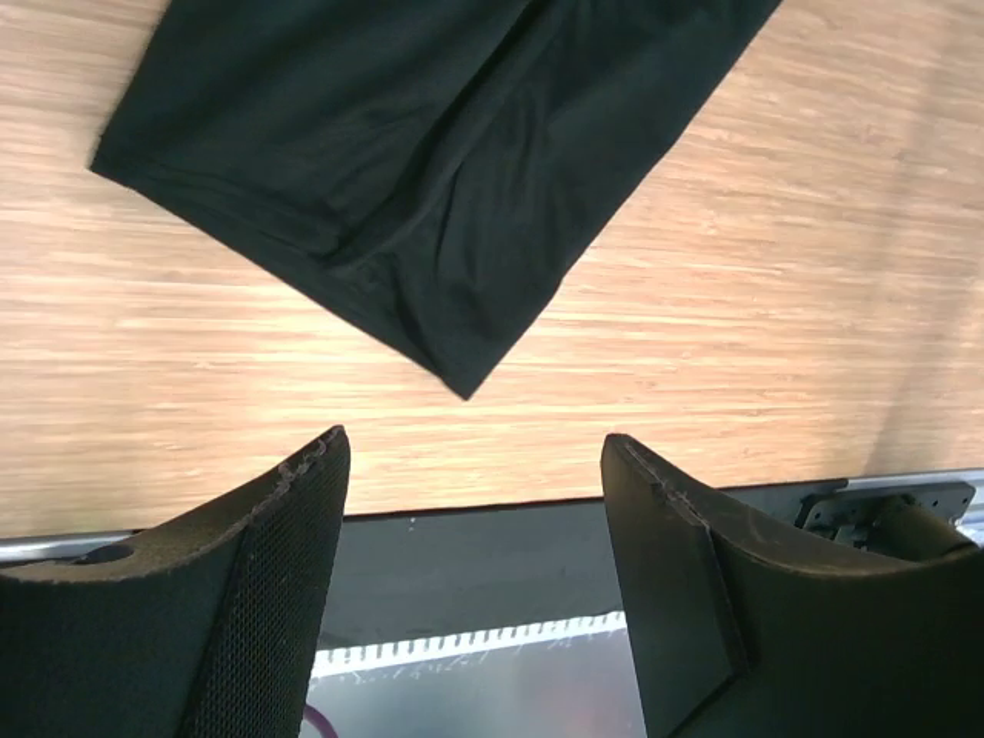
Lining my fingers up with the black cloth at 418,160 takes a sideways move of 3.0 centimetres left.
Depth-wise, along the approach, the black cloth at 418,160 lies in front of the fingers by 17.7 centimetres.
